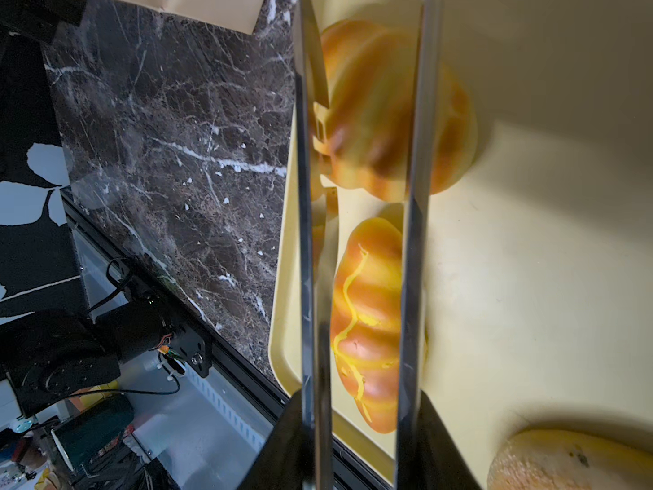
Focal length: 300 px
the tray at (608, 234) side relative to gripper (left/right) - right
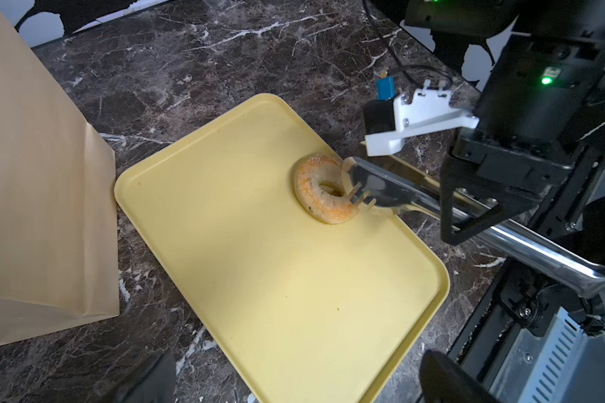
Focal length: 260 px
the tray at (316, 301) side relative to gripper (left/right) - right
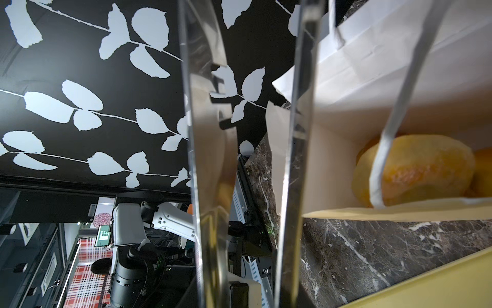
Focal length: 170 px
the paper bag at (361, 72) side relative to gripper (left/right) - right
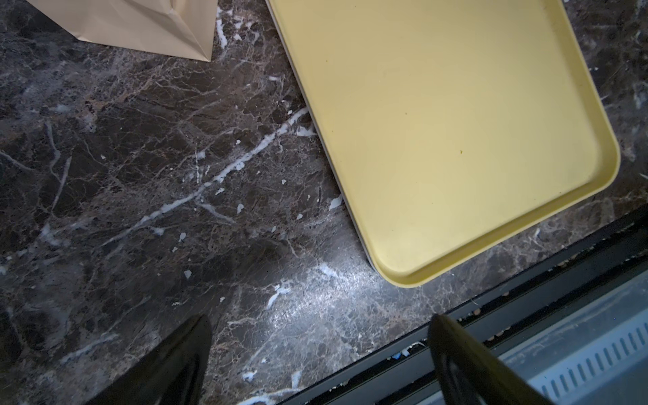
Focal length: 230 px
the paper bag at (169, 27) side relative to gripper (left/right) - left
